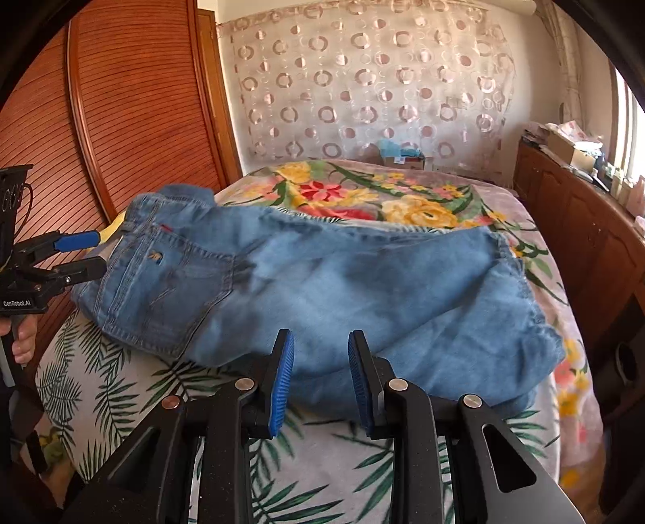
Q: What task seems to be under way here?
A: Someone seems to be using hand-held grippers to fold or arrange a garment on a bed.
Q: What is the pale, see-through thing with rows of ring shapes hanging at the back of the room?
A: It is a sheer curtain or hanging panel decorated with circles.
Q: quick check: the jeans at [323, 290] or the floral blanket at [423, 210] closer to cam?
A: the jeans
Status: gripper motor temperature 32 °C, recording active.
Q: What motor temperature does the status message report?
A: 32 °C
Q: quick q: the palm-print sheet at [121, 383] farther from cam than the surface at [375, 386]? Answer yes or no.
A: yes
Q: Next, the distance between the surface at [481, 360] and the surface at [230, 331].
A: 18.4 cm
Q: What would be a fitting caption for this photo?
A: Two grippers face a piece of blue denim clothing laid out in a bedroom.
